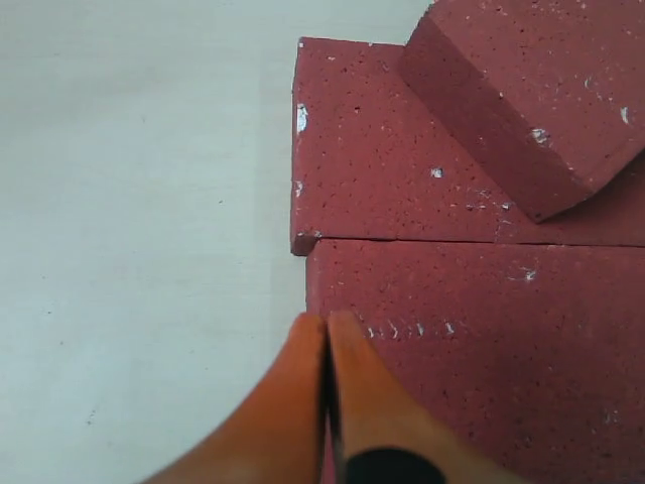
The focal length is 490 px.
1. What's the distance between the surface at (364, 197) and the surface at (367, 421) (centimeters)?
about 19.7cm
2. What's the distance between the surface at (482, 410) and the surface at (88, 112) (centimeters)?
about 27.9cm
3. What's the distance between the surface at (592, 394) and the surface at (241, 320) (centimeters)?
about 18.7cm
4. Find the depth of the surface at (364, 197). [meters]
about 0.264m
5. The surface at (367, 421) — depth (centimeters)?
about 7.2cm
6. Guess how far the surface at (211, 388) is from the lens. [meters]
about 0.269m
